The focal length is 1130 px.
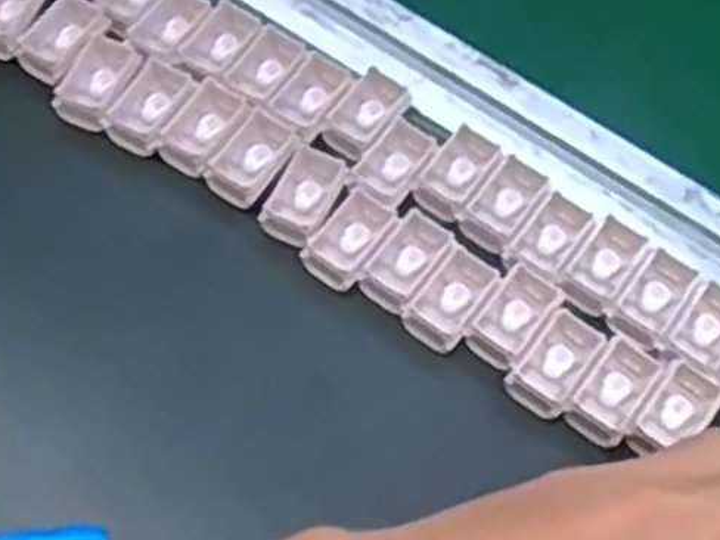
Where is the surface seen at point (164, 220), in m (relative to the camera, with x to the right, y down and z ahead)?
(-0.074, -0.019, 0.432)

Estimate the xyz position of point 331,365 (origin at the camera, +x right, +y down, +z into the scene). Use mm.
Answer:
(-10, 34, 412)

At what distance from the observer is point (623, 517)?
291 millimetres

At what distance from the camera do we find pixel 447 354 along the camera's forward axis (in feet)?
1.339

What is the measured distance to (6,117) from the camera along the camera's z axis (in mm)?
443

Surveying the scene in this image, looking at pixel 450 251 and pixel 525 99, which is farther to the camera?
pixel 525 99

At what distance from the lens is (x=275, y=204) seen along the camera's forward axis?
0.419 metres

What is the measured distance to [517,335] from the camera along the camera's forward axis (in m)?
0.405

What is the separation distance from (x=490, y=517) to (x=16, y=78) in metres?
0.265

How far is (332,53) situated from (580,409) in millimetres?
172

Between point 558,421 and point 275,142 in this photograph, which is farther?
point 275,142

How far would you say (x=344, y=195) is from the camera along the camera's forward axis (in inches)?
16.58

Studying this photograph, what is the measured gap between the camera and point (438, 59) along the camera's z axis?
1.516 feet

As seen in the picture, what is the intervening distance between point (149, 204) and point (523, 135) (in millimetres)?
149

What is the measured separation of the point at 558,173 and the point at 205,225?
137mm

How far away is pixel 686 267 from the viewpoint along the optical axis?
1.358ft

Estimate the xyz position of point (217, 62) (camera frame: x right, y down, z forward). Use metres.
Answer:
(-0.056, -0.082, 0.445)

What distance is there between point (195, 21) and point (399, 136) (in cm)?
9.5

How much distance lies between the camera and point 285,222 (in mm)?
418
